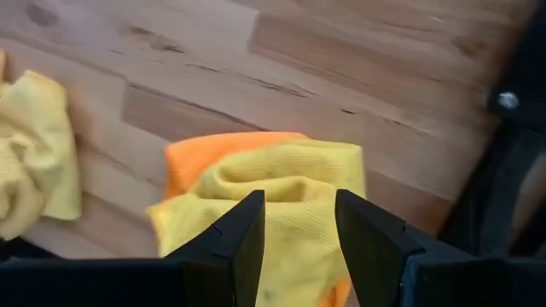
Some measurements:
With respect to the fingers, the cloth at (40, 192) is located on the left.
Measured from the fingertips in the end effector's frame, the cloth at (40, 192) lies 0.240 m left, 0.071 m down and 0.137 m forward.
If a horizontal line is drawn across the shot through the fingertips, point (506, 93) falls above it.
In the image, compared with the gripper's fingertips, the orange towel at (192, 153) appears higher.
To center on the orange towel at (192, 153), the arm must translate left.
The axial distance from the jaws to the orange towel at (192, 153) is 0.125 m.
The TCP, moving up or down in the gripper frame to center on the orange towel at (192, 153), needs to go 0.027 m down.
